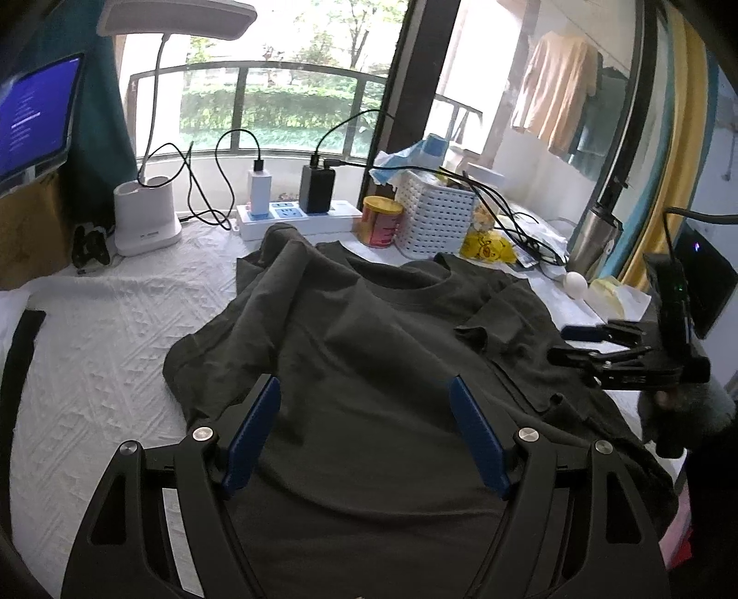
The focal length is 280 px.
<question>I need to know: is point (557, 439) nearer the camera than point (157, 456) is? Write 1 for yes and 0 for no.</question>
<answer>0</answer>
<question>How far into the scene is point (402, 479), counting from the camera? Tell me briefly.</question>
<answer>Point (402, 479) sits 16.5cm from the camera.</answer>
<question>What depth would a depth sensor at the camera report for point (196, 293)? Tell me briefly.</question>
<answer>Point (196, 293) has a depth from the camera of 25.9cm.</answer>
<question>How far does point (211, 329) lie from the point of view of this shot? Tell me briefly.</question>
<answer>The camera sees point (211, 329) at a depth of 22.1cm.</answer>
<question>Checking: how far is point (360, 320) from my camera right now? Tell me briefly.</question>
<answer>The scene depth at point (360, 320) is 24.2cm.</answer>
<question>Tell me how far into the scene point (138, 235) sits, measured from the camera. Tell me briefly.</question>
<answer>The image puts point (138, 235) at a depth of 28.5cm.</answer>
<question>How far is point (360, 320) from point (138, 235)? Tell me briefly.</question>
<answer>From point (360, 320) to point (138, 235) it is 32.1cm.</answer>
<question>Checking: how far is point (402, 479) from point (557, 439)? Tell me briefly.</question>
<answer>As the crow flies, point (402, 479) to point (557, 439) is 14.7cm.</answer>
